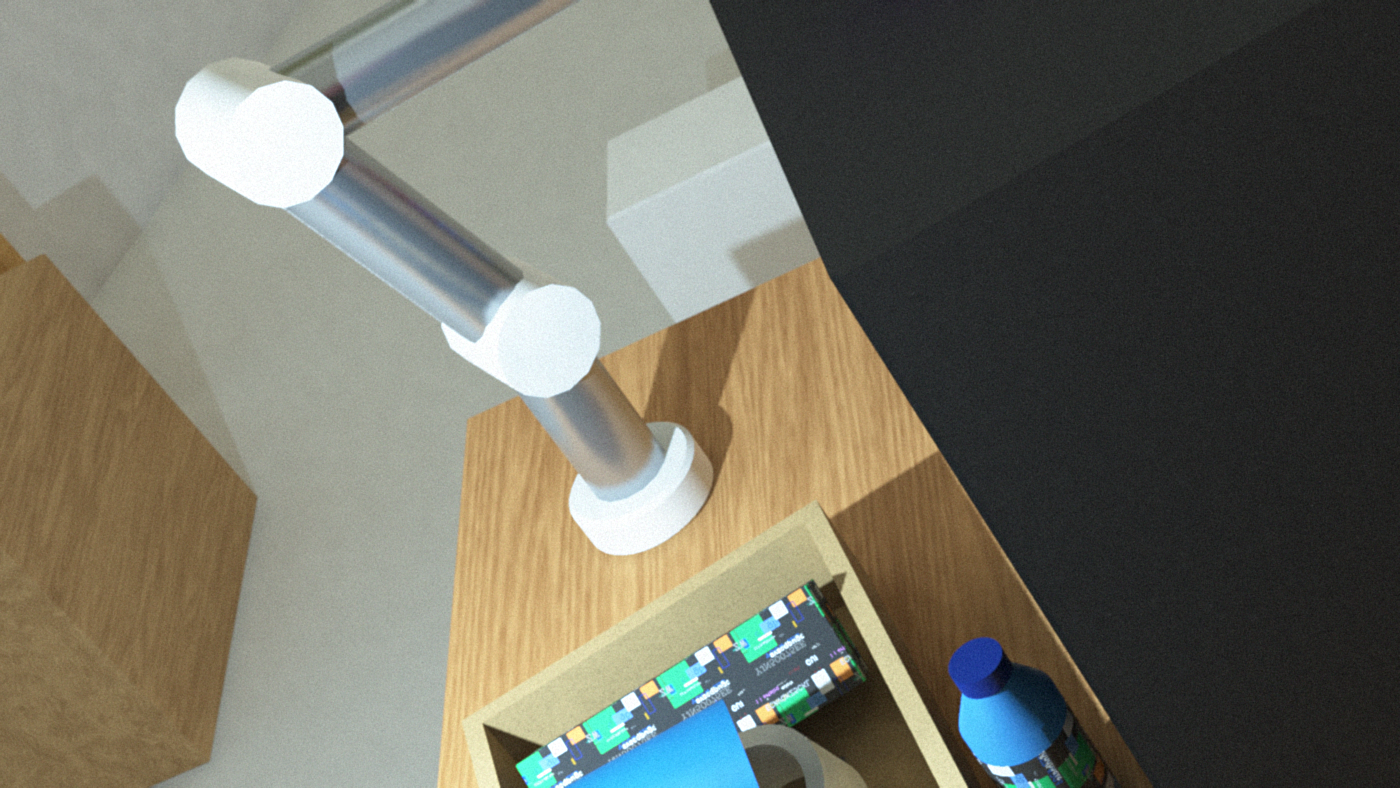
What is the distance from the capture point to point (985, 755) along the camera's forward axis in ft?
4.184

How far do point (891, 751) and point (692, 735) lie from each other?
0.550ft

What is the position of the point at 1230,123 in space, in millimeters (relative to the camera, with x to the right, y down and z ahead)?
(205, -105, 956)

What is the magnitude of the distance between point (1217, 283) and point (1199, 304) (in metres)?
0.011

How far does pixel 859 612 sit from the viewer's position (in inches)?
55.96

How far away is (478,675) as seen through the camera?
1689 millimetres

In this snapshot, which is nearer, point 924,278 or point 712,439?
point 924,278

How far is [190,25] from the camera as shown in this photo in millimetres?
4325

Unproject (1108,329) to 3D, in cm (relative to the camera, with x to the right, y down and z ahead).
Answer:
(16.5, -2.6, 99.8)

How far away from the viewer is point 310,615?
121.76 inches

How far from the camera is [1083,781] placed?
50.81 inches

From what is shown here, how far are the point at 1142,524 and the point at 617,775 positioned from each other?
0.377 metres

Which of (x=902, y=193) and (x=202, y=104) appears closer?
(x=902, y=193)

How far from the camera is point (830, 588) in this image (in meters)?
1.537

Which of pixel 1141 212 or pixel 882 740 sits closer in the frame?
pixel 1141 212

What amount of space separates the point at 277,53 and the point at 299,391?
1.128 m

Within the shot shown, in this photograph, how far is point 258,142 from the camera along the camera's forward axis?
4.770 ft
